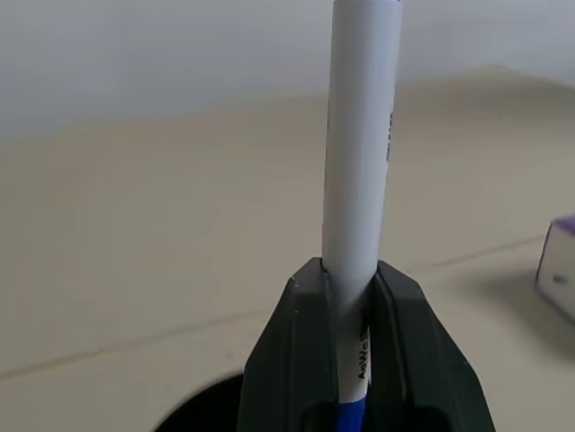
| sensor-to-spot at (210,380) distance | 315 millimetres |
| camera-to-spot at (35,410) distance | 303 millimetres |
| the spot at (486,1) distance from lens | 998 millimetres |
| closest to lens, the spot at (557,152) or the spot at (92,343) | the spot at (92,343) |
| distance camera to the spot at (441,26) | 975 millimetres |
